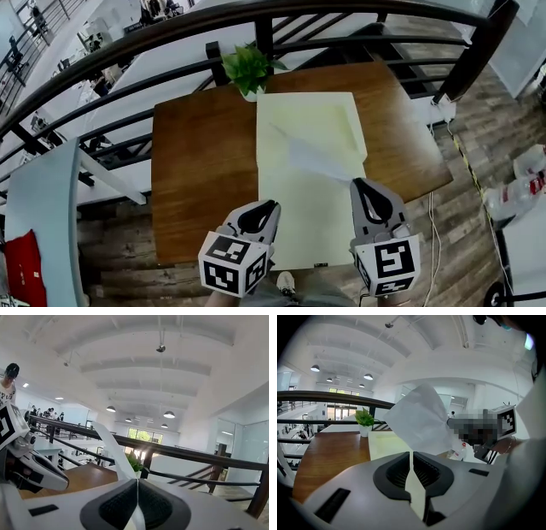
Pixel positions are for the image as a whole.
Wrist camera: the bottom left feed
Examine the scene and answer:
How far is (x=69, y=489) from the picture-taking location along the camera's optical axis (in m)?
0.305

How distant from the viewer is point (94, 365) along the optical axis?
340.3 cm

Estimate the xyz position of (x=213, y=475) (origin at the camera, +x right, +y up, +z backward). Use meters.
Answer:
(1.860, -1.163, -1.466)

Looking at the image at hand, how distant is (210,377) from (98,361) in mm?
4185

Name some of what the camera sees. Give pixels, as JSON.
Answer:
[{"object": "paper", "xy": [114, 453]}]

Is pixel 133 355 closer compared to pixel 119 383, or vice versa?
pixel 133 355

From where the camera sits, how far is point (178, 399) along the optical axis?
4370mm

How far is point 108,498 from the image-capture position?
56 mm

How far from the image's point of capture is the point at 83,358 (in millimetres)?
2994

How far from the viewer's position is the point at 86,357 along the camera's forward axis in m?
2.979

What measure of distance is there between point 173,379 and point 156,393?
1228 mm

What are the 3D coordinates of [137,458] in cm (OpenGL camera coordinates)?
(2.1, -23.1, -55.5)

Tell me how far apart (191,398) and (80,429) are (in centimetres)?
479.1

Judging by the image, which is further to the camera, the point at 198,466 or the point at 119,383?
the point at 119,383

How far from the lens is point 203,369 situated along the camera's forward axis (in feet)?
8.114

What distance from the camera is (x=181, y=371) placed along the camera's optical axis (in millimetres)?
2928

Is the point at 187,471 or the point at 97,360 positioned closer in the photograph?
the point at 187,471

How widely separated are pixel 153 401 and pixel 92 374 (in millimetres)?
3437
